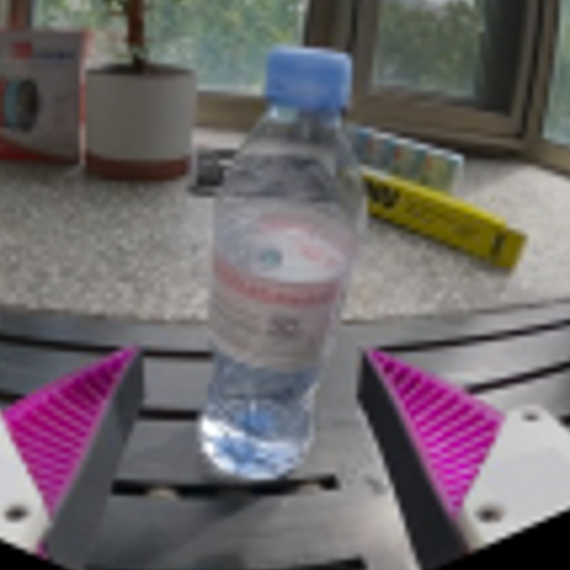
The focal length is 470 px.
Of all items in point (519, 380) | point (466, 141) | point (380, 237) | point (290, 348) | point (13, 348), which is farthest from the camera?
point (466, 141)

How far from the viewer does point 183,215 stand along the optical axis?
0.540 m

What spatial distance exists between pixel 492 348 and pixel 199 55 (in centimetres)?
87.2

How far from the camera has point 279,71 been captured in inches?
6.11

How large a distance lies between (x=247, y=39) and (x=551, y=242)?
0.761 m

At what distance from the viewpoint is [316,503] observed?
0.775ft

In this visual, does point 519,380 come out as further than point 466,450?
Yes

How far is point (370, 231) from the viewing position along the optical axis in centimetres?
57.4

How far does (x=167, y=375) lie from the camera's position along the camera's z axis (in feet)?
1.004

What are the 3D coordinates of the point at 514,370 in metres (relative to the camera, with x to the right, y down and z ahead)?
(0.189, 0.080, 0.352)

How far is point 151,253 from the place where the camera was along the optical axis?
0.449 meters

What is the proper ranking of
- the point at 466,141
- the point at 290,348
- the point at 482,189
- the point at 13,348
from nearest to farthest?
the point at 290,348 < the point at 13,348 < the point at 482,189 < the point at 466,141

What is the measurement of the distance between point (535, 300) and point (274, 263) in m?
0.399

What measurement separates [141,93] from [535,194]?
30.64 inches

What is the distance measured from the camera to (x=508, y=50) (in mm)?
1011

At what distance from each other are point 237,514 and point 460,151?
3.568 ft

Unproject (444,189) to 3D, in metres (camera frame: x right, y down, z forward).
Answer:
(0.235, -0.131, 0.645)

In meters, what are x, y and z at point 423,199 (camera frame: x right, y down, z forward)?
(0.177, -0.102, 0.567)

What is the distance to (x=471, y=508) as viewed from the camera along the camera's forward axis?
7.5 cm

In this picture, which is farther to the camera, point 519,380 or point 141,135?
point 141,135

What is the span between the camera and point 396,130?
100.7 centimetres

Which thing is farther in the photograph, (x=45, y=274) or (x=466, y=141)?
(x=466, y=141)

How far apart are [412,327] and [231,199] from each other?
0.885 feet
